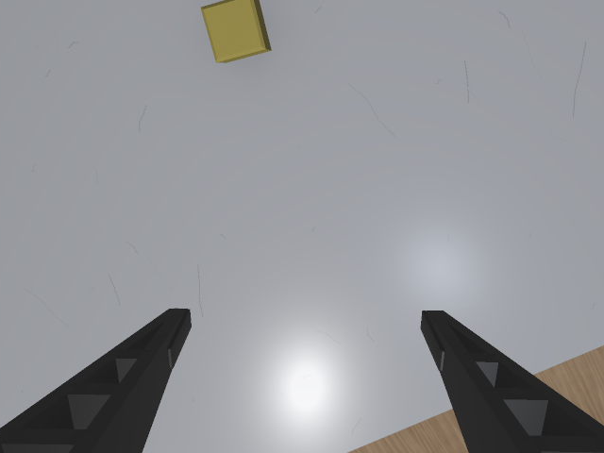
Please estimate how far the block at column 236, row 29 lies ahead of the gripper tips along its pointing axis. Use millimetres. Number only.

110

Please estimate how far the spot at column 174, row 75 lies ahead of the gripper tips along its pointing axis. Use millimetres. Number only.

133

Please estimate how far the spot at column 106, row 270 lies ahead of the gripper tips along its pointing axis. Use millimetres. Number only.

136

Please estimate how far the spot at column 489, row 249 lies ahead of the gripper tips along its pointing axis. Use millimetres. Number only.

125

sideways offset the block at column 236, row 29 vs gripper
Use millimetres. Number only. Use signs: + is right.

-29

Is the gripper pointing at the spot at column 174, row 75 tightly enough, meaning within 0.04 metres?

no

